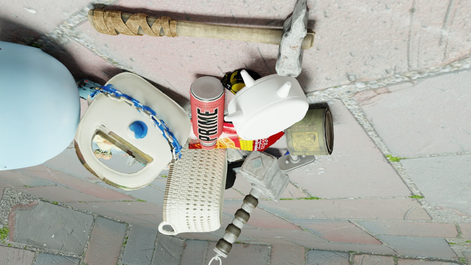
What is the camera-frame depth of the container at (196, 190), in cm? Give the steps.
Edges: (185, 146), (185, 232)
Actual size across the line of sight ≈ 21.8 cm
Size in pixels = 232 - 146 = 86 px
Focal length ≈ 340 px
Distance = focal length * actual size / size in pixels = 340 * 21.8 / 86 = 86.2 cm
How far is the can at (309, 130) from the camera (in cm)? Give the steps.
Edges: (310, 106), (310, 155)
Actual size across the line of sight ≈ 9.3 cm
Size in pixels = 155 - 106 = 49 px
Distance = focal length * actual size / size in pixels = 340 * 9.3 / 49 = 64.5 cm
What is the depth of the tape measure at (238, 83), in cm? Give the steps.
Edges: (224, 87), (252, 70)
Actual size across the line of sight ≈ 5.7 cm
Size in pixels = sqrt((252 - 224)^2 + (87 - 70)^2) = 33 px
Distance = focal length * actual size / size in pixels = 340 * 5.7 / 33 = 58.7 cm
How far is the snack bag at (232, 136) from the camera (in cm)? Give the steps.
Edges: (190, 132), (281, 136)
Actual size across the line of sight ≈ 21.2 cm
Size in pixels = sqrt((281 - 190)^2 + (136 - 132)^2) = 91 px
Distance = focal length * actual size / size in pixels = 340 * 21.2 / 91 = 79.2 cm
